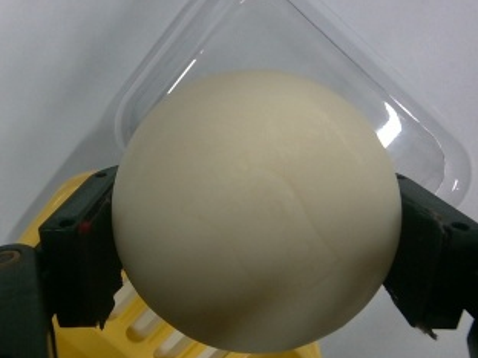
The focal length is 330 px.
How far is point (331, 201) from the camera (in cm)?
7.0
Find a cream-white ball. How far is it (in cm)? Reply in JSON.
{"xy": [258, 210], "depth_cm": 6.9}
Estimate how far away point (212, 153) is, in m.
0.069
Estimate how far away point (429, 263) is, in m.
0.070
